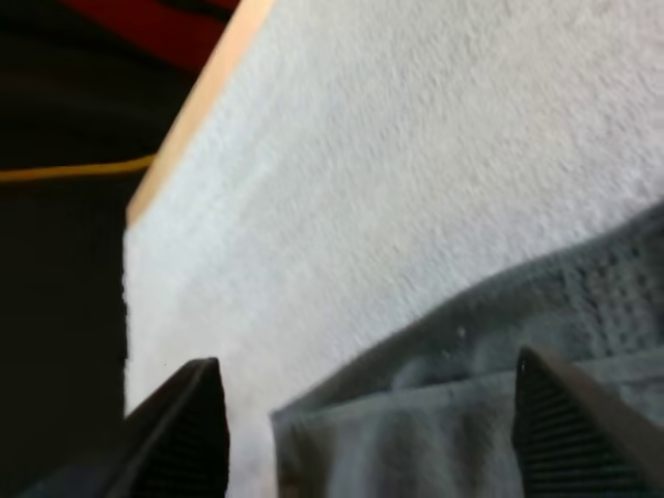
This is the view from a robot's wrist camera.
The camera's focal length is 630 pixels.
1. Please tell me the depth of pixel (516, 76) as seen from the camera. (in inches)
Close to 9.3 in.
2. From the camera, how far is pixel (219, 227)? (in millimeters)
Pixel (219, 227) sits about 492 mm away.
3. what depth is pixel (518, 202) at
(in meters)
It's about 0.232 m away.
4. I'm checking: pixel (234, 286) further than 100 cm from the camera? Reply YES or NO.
NO
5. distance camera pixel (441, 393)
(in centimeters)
It's 25.4 cm away.
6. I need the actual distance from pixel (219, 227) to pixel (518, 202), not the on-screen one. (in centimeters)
About 30.5 cm apart.
